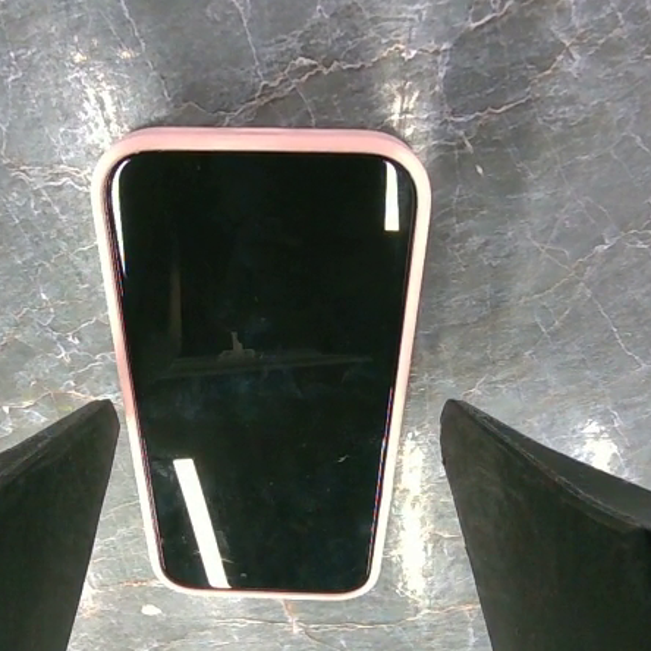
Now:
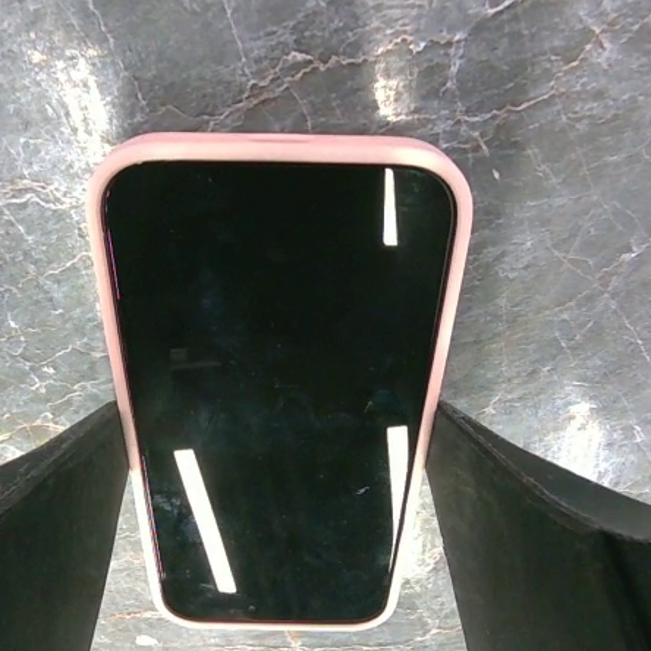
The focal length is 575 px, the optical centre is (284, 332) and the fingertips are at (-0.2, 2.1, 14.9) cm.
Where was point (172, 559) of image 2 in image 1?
[169, 525]
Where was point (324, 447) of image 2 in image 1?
[306, 416]
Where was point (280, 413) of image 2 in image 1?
[265, 383]
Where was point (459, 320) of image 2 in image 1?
[446, 304]
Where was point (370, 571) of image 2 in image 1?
[353, 539]
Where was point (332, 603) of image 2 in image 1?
[318, 571]
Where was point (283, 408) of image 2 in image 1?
[268, 378]
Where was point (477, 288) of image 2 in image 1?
[463, 274]
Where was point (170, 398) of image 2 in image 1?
[166, 370]
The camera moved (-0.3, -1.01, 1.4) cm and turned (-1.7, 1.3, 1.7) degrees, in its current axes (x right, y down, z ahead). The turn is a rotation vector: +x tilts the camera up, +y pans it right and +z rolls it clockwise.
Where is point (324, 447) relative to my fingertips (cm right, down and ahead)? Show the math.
In image 1: (306, 416)
Lens distortion: small
Without the rotation = (306, 416) rotated by (1.7, -1.3, -1.7) degrees = (295, 398)
Shift in y = 398 - 447 = -49 px
Pixels from centre = 398 - 332 = 66 px
Depth = (focal length * move down - pixels from centre * move ahead) / shift = (575 * (-1.01) - 66 * 1.4) / (-49) = (-580.75 - 92.4) / (-49) = -673.15 / (-49) = 13.7 cm
Right of the camera = (x - centre x) * depth / focal length = (324 - 284) * 13.7 / 575 = 1.0 cm
Down from the camera = (y - centre y) * depth / focal length = (447 - 332) * 13.7 / 575 = 2.7 cm
From the fingertips = (right, down, depth) - fingertips = (1.0, 2.7, 13.7) - (-0.2, 2.1, 14.9) = (1.2, 0.6, -1.2) cm
Between the fingers? yes
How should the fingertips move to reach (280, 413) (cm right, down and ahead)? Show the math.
In image 1: (265, 383)
Lens distortion: small
Without the rotation = (265, 383) rotated by (1.7, -1.3, -1.7) degrees = (253, 367)
Shift in y = 367 - 413 = -46 px
Pixels from centre = 367 - 332 = 35 px
Depth = (focal length * move down - pixels from centre * move ahead) / shift = (575 * (-1.01) - 35 * 1.4) / (-46) = (-580.75 - 49) / (-46) = -629.75 / (-46) = 13.7 cm
Right of the camera = (x - centre x) * depth / focal length = (280 - 284) * 13.7 / 575 = -0.1 cm
Down from the camera = (y - centre y) * depth / focal length = (413 - 332) * 13.7 / 575 = 1.9 cm
From the fingertips = (right, down, depth) - fingertips = (-0.1, 1.9, 13.7) - (-0.2, 2.1, 14.9) = (0.1, -0.2, -1.2) cm
Between the fingers? maybe
